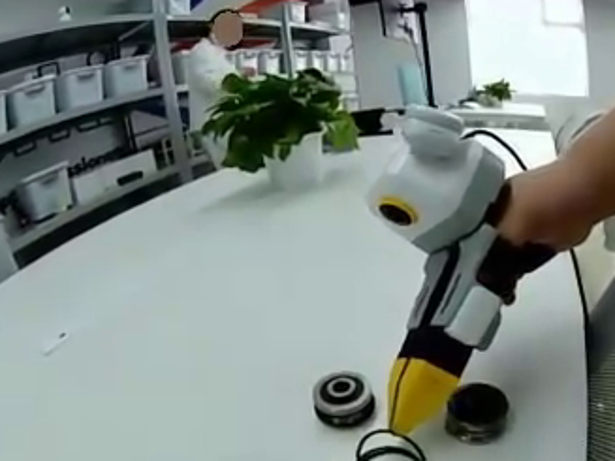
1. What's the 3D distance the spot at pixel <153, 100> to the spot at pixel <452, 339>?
292.9 centimetres.
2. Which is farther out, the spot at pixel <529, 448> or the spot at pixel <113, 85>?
The spot at pixel <113, 85>.
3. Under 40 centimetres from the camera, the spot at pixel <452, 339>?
Yes.
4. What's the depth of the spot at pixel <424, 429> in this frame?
23.0 centimetres.
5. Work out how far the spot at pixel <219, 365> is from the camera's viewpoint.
34.3 centimetres.
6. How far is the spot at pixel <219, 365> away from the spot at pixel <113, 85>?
233.8 centimetres.
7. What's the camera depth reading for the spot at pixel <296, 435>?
24.7 centimetres.
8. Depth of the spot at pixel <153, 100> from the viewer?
266.1 centimetres.
